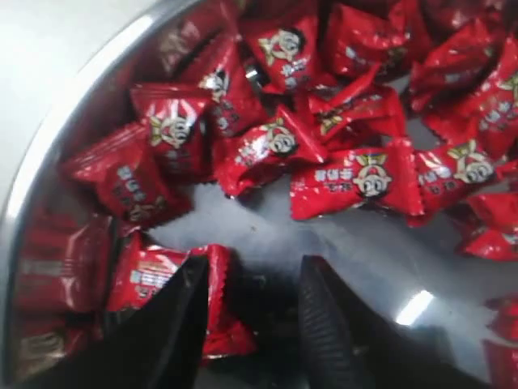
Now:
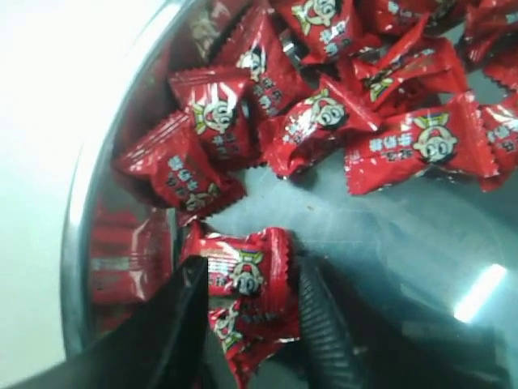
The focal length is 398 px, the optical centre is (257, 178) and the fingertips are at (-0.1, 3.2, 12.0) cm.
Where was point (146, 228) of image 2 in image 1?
[84, 235]
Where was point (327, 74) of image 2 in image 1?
[284, 105]
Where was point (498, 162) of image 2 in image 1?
[424, 203]
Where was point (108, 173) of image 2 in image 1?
[53, 176]
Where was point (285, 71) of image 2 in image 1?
[245, 97]
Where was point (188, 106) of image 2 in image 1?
[146, 118]
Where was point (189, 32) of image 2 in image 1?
[156, 46]
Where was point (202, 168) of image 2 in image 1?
[152, 181]
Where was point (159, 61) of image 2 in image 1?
[123, 71]
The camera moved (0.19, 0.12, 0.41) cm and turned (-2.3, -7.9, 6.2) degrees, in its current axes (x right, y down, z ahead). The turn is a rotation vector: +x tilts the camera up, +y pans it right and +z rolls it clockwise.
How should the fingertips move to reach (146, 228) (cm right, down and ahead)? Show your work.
In image 1: (84, 235)
Lens distortion: small
Without the rotation = (84, 235) rotated by (2.3, 7.9, -6.2) degrees = (152, 231)
Disparity in x = 152 - 146 = 6 px, too small to triangulate
Depth ≈ 14.8 cm
Right of the camera = (x - centre x) * depth / focal length = (146 - 257) * 14.8 / 398 = -4.1 cm
Down from the camera = (y - centre y) * depth / focal length = (228 - 178) * 14.8 / 398 = 1.9 cm
Offset = (right, down, depth) - fingertips = (-4.1, 1.9, 14.8) - (-0.1, 3.2, 12.0) = (-4.0, -1.3, 2.8) cm
Between the fingers? no
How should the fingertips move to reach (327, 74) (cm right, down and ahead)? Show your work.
In image 1: (284, 105)
Lens distortion: small
Without the rotation = (284, 105) rotated by (2.3, 7.9, -6.2) degrees = (331, 81)
Disparity in y = 81 - 74 = 7 px, too small to triangulate
Depth ≈ 14.0 cm
Right of the camera = (x - centre x) * depth / focal length = (327 - 257) * 14.0 / 398 = 2.5 cm
Down from the camera = (y - centre y) * depth / focal length = (74 - 178) * 14.0 / 398 = -3.7 cm
Offset = (right, down, depth) - fingertips = (2.5, -3.7, 14.0) - (-0.1, 3.2, 12.0) = (2.6, -6.9, 2.0) cm
Between the fingers? no
